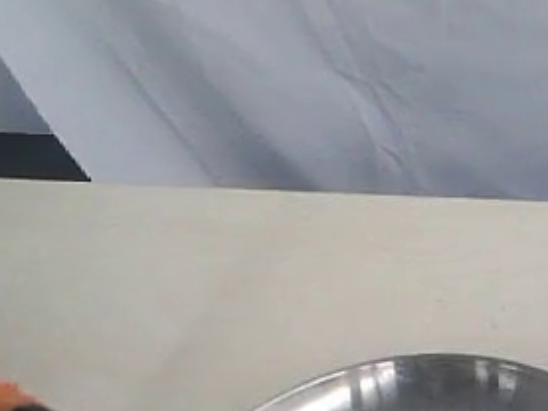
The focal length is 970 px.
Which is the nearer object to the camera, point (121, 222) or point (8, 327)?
point (8, 327)

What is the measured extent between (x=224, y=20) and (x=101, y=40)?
193 mm

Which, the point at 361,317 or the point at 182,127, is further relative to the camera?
the point at 182,127

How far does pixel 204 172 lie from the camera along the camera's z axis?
1072 mm

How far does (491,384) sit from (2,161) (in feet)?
4.62

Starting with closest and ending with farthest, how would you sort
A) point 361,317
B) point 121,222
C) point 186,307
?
1. point 361,317
2. point 186,307
3. point 121,222

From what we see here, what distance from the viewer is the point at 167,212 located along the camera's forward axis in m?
0.75

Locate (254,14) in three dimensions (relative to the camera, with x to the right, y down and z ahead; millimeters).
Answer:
(-16, -165, 866)

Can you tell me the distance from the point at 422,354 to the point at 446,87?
33.4 cm

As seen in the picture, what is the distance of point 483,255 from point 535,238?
0.107ft

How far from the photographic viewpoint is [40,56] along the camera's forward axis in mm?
1063

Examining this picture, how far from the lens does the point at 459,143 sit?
814 mm

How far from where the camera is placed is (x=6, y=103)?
171.1 cm

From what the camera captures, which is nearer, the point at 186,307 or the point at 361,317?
the point at 361,317

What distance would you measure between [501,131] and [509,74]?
58 mm

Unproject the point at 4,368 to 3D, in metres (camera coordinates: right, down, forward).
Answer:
(-0.175, 0.107, 0.647)

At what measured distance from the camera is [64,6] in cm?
103.6

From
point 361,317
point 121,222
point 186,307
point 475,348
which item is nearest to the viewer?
point 475,348

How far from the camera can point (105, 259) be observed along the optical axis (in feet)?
2.36

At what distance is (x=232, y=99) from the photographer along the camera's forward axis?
0.96 m

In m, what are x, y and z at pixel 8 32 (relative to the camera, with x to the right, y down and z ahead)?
(-0.272, -0.177, 1.051)

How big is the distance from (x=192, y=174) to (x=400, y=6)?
1.332ft

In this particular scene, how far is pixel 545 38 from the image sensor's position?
68.9cm
